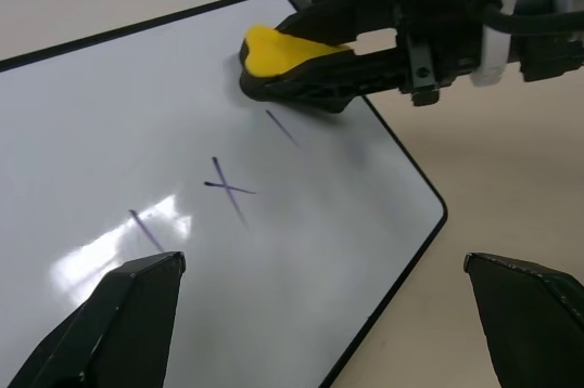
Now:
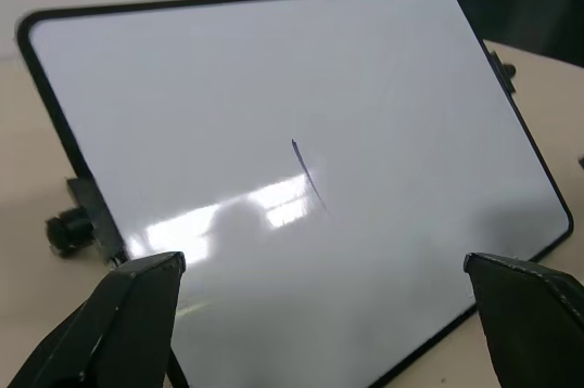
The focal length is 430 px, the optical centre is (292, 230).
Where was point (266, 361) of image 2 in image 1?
out of view
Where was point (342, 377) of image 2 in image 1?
out of view
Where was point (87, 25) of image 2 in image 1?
out of view
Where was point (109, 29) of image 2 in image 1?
out of view
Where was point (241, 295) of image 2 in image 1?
hidden
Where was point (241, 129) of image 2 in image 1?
[50, 195]
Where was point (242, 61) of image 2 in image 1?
[37, 121]
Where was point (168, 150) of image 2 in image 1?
out of view
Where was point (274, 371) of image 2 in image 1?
out of view
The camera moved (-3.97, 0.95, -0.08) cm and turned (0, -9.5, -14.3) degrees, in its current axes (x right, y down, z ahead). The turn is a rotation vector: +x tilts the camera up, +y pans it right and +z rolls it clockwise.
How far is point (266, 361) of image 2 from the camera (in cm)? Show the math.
Same point in image 1: out of view, so can't triangulate
Estimated depth ≈ 16.3 cm
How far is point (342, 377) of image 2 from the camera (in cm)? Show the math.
Same point in image 1: out of view, so can't triangulate
Estimated depth ≈ 17.6 cm
